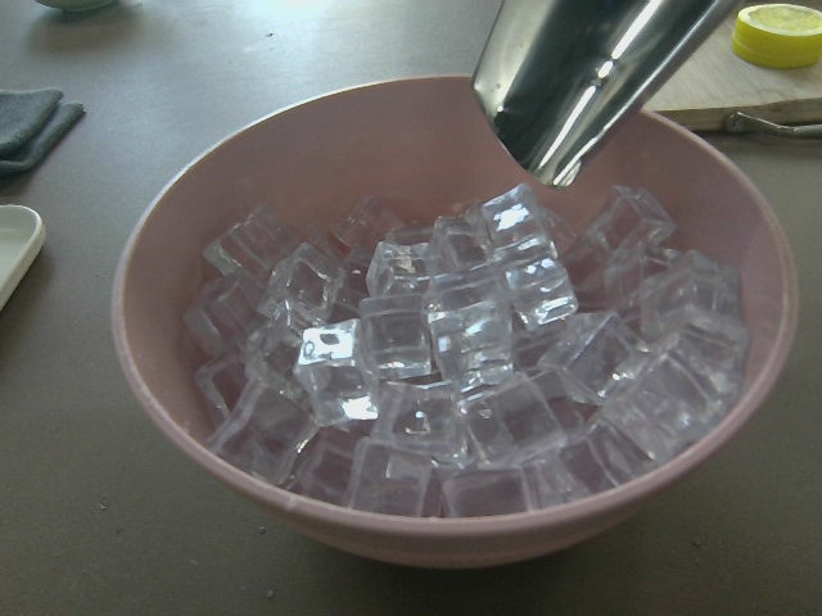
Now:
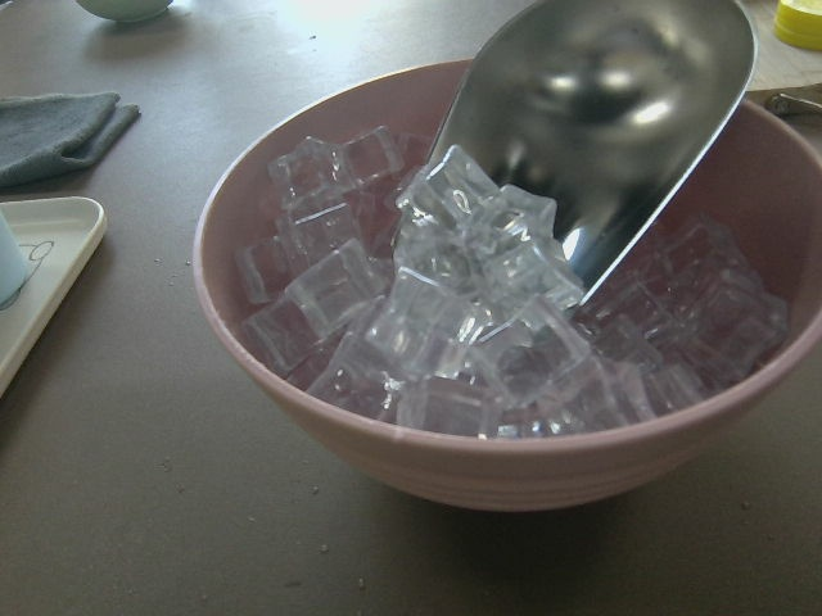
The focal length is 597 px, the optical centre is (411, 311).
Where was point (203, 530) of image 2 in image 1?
[142, 575]
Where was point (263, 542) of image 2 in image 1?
[206, 587]
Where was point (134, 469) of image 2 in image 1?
[68, 507]
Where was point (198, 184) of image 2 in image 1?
[145, 191]
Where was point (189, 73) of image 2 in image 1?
[138, 70]
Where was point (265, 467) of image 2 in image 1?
[209, 505]
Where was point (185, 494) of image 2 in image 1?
[123, 535]
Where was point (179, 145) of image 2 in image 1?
[125, 148]
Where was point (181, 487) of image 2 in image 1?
[119, 527]
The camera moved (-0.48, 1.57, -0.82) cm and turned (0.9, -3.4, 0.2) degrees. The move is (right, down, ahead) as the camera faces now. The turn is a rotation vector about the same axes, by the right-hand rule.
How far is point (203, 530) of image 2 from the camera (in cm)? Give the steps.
Same point in image 1: (142, 575)
Lens distortion: small
With the camera's turn undone = (142, 575) rotated by (-0.9, 3.4, -0.2) degrees = (183, 581)
Disparity in y = 581 - 530 = 51 px
Pixels from centre = 581 - 311 = 270 px
Depth = (focal length * move down - pixels from centre * move ahead) / disparity = (597 * 1.57 - 270 * (-0.82)) / 51 = (937.29 - (-221.4)) / 51 = 1158.69 / 51 = 22.7 cm
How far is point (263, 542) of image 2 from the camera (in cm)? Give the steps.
Same point in image 1: (206, 587)
Lens distortion: small
With the camera's turn undone = (206, 587) rotated by (-0.9, 3.4, -0.2) degrees = (244, 594)
Disparity in y = 594 - 542 = 52 px
Pixels from centre = 594 - 311 = 283 px
Depth = (focal length * move down - pixels from centre * move ahead) / disparity = (597 * 1.57 - 283 * (-0.82)) / 52 = (937.29 - (-232.06)) / 52 = 1169.35 / 52 = 22.5 cm
